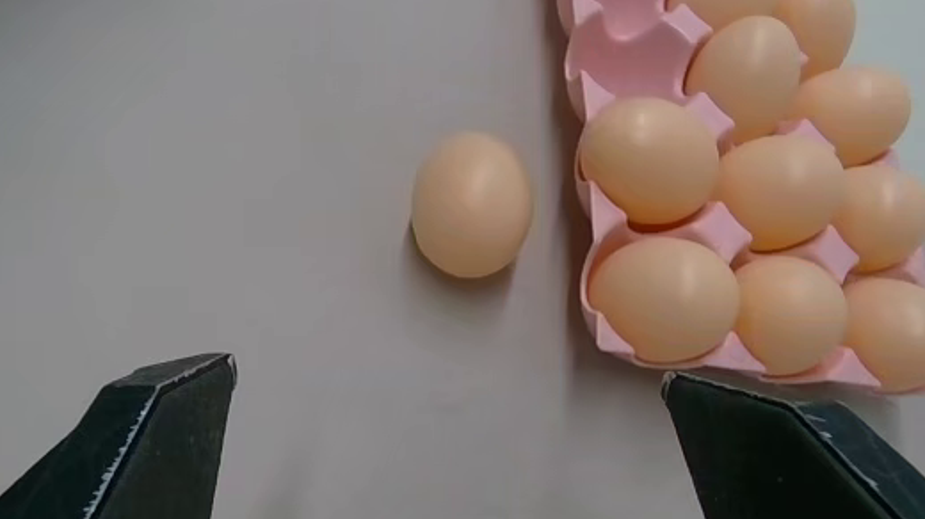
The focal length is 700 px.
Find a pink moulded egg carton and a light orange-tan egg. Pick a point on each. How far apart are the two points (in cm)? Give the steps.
Pink moulded egg carton: at (632, 47), depth ≈ 27.4 cm
Light orange-tan egg: at (648, 150), depth ≈ 22.2 cm
Difference in the image plane ≈ 5.6 cm
Depth difference = 27.4 − 22.2 = 5.2 cm
Distance = √(difference in the image plane² + depth difference²) = √(5.6² + 5.2²) = 7.6 cm
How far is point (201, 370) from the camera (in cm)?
8.8
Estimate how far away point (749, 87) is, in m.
0.257
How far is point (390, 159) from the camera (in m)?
0.252
